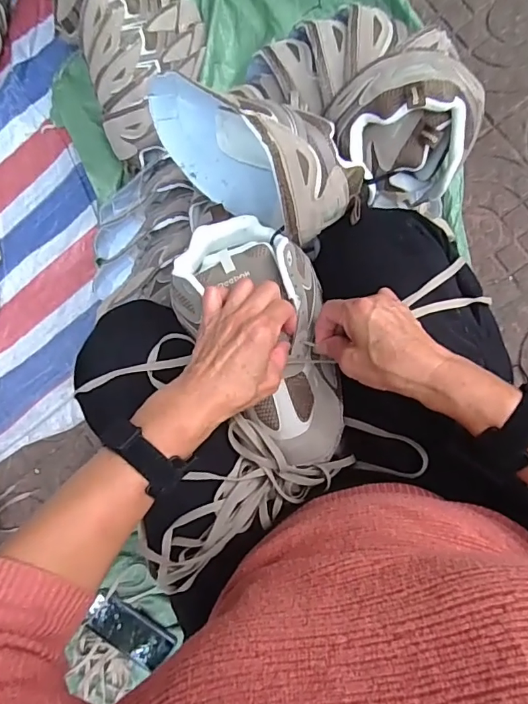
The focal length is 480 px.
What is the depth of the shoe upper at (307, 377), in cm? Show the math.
Opposite edges: (192, 232), (343, 429)
Physical size across the line of sight: about 24.4 cm
Size in pixels = sqrt((343 - 192)^2 + (429 - 232)^2) = 248 px
Distance from the camera = focal length * physical size / size in pixels = 480 * 24.4 / 248 = 47.2 cm
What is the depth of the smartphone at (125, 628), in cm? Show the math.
Opposite edges: (92, 604), (166, 657)
Physical size across the line of sight: about 16.1 cm
Size in pixels = sqrt((166 - 92)^2 + (657 - 604)^2) = 91 px
Distance from the camera = focal length * physical size / size in pixels = 480 * 16.1 / 91 = 84.9 cm
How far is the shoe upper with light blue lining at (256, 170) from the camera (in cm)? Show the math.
Opposite edges: (148, 99), (358, 196)
Physical size across the line of sight: about 24.5 cm
Size in pixels = sqrt((358 - 148)^2 + (196 - 99)^2) = 231 px
Distance from the camera = focal length * physical size / size in pixels = 480 * 24.5 / 231 = 50.9 cm
